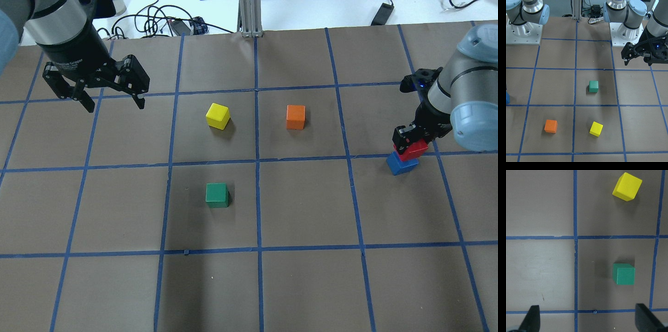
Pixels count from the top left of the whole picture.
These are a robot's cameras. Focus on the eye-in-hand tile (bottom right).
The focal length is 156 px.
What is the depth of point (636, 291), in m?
0.493
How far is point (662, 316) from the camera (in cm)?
51.2
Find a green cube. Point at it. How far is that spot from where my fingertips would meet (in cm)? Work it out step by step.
Where the fingertips would meet: at (586, 307), depth ≈ 16.0 cm
Green cube: at (623, 274), depth ≈ 42.9 cm
Ahead = object depth - fingertip depth = 42.9 - 16.0 = 26.9 cm
Right of the fingertips ≈ 12.4 cm
Down from the fingertips ≈ 0.4 cm
Distance = sqrt(ahead^2 + right^2 + down^2) = sqrt(26.9^2 + 12.4^2 + 0.4^2) = 29.6 cm
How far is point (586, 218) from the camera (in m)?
0.448
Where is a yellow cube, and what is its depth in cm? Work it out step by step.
Pixel: (627, 187)
Edges: (616, 182), (637, 192)
Apparent span = sqrt((637 - 616)^2 + (192 - 182)^2) = 23 px
Real span ≈ 5.9 cm
Distance = focal length * real span / apparent span = 156 * 5.9 / 23 = 40.0 cm
